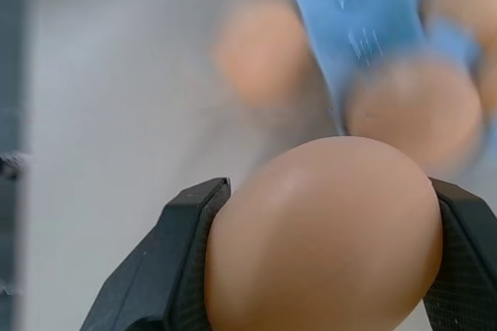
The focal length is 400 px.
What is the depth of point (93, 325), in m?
0.060
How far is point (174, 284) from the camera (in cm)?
6.1
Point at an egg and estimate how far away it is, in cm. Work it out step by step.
Location: (324, 247)
Edge pixels: (207, 251), (440, 251)
Span in the image = 440 - 207 = 233 px
Actual span ≈ 4.4 cm
Depth = focal length · actual span / span in the image = 400 · 4.4 / 233 = 7.6 cm
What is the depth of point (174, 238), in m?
0.070
